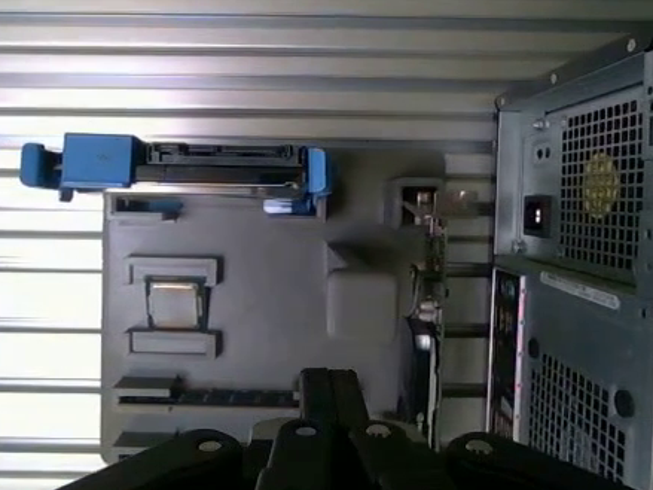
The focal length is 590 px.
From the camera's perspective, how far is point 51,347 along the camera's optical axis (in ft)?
1.225

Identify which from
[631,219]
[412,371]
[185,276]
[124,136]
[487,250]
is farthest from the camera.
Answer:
[487,250]

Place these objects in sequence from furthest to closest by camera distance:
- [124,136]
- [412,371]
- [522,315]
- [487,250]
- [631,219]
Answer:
[487,250], [522,315], [412,371], [631,219], [124,136]

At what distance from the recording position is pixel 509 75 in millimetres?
379

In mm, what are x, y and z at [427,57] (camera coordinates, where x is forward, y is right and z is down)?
(375, 65, -121)

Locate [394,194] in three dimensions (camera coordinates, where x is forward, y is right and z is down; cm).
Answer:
(34.5, 3.9, -3.0)

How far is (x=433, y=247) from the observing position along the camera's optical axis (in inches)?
12.60

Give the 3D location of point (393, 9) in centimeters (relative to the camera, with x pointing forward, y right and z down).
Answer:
(37.1, 4.3, -15.1)

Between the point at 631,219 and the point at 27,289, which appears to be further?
the point at 27,289

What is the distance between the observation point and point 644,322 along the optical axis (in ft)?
0.739

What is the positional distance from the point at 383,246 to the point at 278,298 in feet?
0.241

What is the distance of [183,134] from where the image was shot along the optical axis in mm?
369

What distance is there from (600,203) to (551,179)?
52 millimetres

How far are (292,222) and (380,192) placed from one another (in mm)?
59

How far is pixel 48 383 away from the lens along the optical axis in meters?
0.376

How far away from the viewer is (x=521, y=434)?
1.100 feet

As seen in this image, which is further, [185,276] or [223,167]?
[185,276]

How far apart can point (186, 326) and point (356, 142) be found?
0.521ft

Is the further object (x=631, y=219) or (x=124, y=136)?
(x=631, y=219)

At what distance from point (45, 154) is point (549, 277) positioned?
240 mm

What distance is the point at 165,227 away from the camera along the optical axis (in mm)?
364

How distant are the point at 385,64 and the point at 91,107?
19.1cm

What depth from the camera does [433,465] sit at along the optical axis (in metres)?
0.102
